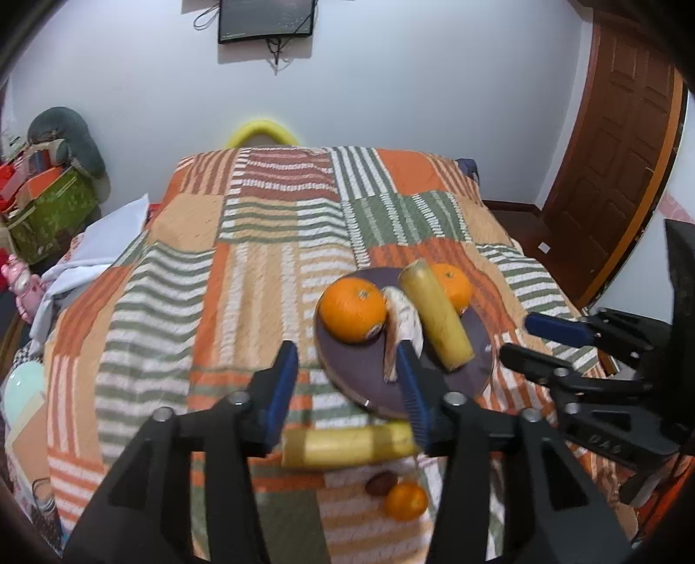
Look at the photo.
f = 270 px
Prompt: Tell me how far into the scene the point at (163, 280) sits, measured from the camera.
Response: Along the camera's viewing axis, the point at (163, 280) is 10.5 in out.

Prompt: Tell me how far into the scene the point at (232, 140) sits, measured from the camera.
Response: Along the camera's viewing axis, the point at (232, 140) is 40.7 in out.

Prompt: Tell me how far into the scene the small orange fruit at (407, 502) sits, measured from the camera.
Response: Along the camera's viewing axis, the small orange fruit at (407, 502) is 5.5 in out.

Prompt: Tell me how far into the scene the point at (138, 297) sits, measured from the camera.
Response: Along the camera's viewing axis, the point at (138, 297) is 9.0 in out.

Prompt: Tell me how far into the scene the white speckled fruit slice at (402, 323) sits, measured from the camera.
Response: Along the camera's viewing axis, the white speckled fruit slice at (402, 323) is 8.7 in out.

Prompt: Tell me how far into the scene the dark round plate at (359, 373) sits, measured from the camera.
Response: Along the camera's viewing axis, the dark round plate at (359, 373) is 9.0 in out.

